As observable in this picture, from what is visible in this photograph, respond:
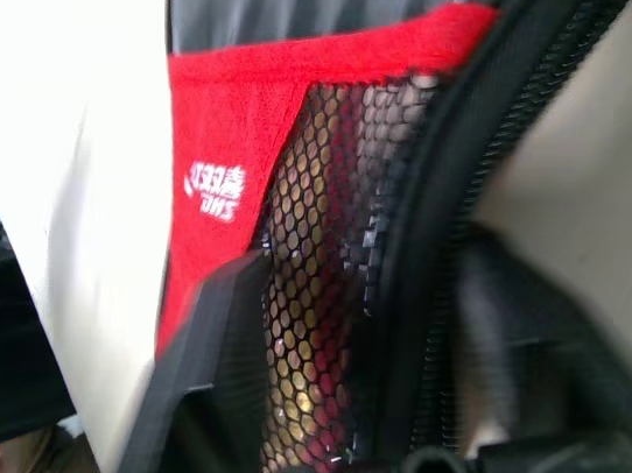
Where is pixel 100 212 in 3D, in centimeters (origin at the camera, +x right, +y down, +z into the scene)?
(-11.4, -1.3, 24.1)

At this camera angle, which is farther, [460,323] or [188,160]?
[188,160]

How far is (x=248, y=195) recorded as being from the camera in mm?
122

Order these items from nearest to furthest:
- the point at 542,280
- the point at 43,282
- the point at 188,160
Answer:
the point at 542,280
the point at 188,160
the point at 43,282

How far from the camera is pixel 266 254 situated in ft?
0.342

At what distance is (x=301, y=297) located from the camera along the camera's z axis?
4.06 inches

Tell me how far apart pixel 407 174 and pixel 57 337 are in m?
0.264

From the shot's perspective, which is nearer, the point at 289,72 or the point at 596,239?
the point at 596,239

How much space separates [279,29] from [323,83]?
0.029m

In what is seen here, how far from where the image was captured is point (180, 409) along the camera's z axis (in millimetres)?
63

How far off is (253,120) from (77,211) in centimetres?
18.8

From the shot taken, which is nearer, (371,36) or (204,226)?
(371,36)

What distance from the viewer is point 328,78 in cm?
10.5

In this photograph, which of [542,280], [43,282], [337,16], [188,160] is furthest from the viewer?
[43,282]

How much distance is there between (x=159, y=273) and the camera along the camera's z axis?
7.22 inches

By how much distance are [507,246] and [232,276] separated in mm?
49

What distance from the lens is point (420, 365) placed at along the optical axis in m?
0.089

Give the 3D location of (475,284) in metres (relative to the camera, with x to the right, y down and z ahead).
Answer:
(0.027, 0.008, 0.078)

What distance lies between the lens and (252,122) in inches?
4.89

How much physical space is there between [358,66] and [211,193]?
6.1cm

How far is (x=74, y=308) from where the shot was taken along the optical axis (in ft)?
0.843

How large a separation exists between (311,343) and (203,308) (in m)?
0.032

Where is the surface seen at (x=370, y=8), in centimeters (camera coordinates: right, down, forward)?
(1.2, -4.9, 9.7)
